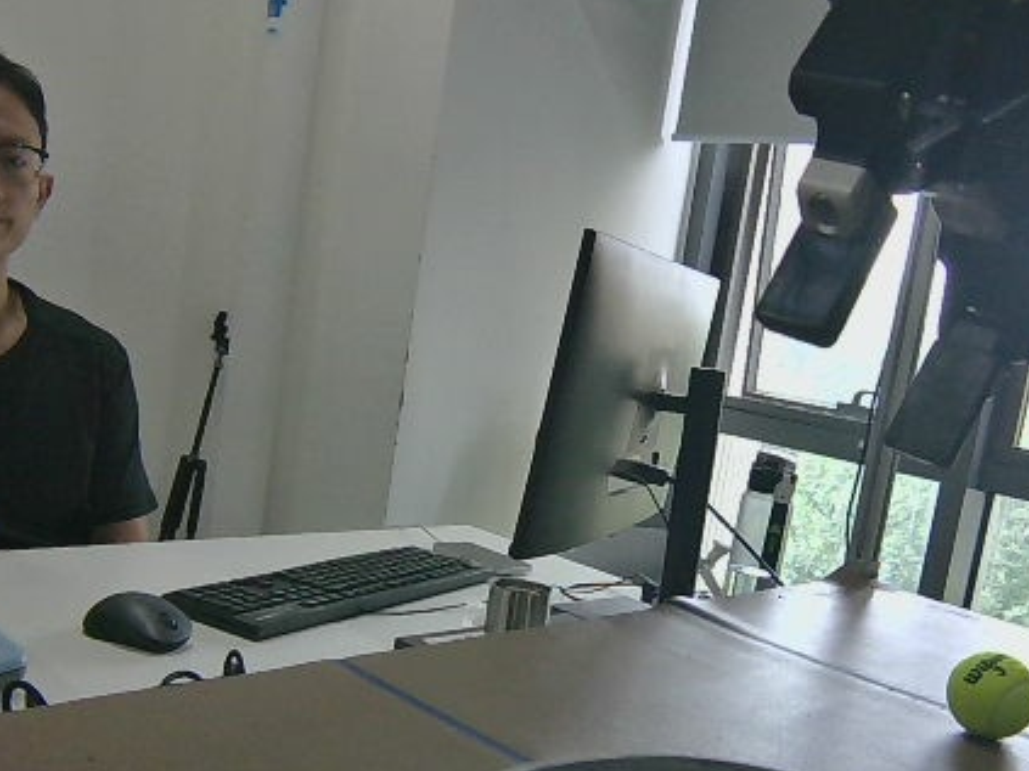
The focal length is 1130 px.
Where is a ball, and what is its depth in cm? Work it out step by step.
Position in the image: (991, 691)
Endpoints: (992, 653), (992, 738)
Size in the image = 738 - 653 = 85 px
Actual size ~ 6.4 cm
Depth = focal length * actual size / size in the image = 1130 * 6.4 / 85 = 85.1 cm
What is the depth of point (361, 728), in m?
0.70
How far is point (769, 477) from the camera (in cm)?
143.7
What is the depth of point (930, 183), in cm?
29.1
